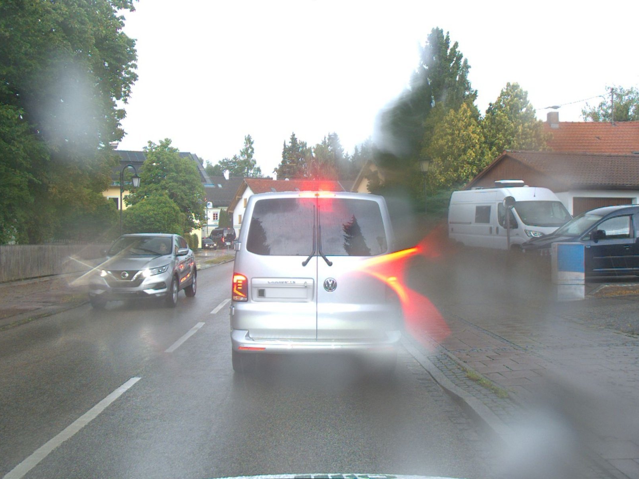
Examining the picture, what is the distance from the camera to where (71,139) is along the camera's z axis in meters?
19.7

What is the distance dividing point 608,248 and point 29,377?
42.1 ft

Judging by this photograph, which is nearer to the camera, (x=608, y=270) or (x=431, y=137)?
(x=608, y=270)

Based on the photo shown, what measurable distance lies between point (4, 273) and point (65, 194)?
11.4 ft

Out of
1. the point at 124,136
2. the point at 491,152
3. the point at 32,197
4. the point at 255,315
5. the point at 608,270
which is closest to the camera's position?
the point at 255,315

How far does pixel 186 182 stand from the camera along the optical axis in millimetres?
53995

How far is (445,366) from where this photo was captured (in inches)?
296

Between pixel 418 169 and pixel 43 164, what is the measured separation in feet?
53.3

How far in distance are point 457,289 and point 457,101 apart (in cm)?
1455

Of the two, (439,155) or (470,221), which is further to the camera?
(439,155)

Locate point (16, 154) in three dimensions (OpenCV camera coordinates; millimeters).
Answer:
(-7191, -1925, 15218)

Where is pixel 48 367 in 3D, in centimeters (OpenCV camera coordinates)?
(-317, 142, 752)

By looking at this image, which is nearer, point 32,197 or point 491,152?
point 32,197

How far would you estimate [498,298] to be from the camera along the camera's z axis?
48.1 ft

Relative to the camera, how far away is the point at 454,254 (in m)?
21.6

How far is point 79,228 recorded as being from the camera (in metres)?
40.4

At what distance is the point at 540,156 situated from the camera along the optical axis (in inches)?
918

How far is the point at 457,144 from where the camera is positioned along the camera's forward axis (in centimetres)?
2791

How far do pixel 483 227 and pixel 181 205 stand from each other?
3614cm

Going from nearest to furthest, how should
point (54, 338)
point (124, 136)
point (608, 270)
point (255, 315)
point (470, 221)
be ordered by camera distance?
point (255, 315) < point (54, 338) < point (608, 270) < point (470, 221) < point (124, 136)

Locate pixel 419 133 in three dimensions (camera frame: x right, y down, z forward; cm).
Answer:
(472, -480, 3052)

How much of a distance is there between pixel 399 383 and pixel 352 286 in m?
1.04

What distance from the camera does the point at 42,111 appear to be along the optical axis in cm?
1801
